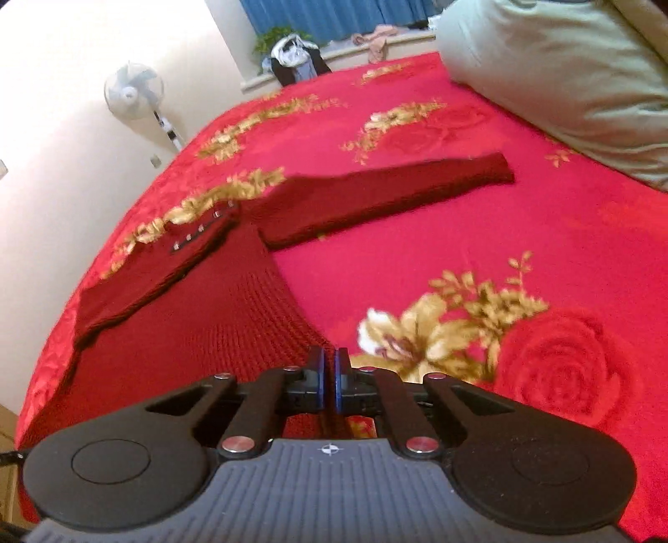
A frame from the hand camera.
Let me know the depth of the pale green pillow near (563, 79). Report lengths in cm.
31
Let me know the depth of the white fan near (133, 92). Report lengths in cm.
140
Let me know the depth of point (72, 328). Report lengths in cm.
54
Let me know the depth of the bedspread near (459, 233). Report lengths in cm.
36
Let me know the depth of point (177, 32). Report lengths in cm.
133
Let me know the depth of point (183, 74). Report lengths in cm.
157
